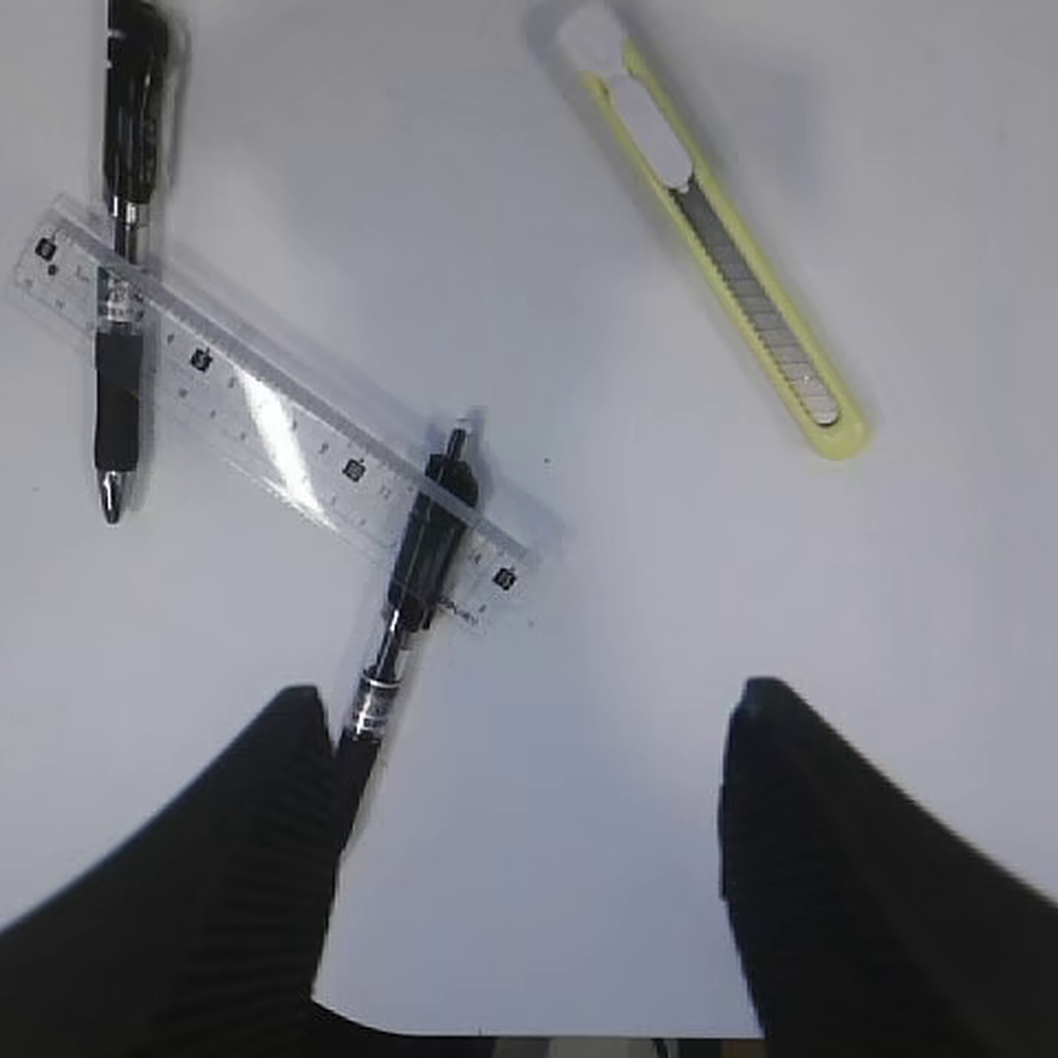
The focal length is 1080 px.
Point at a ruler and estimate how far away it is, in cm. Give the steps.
Location: (221, 380)
Edge pixels: (27, 241), (523, 589)
Span in pixels = √((523 - 27)² + (589 - 241)²) = 606 px
Real span ≈ 16.1 cm
Distance = focal length × real span / span in pixels = 1080 × 16.1 / 606 = 28.7 cm
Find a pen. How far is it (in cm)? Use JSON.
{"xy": [137, 45], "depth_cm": 27.5}
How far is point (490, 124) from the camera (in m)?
0.28
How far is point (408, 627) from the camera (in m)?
0.30
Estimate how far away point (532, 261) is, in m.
0.28
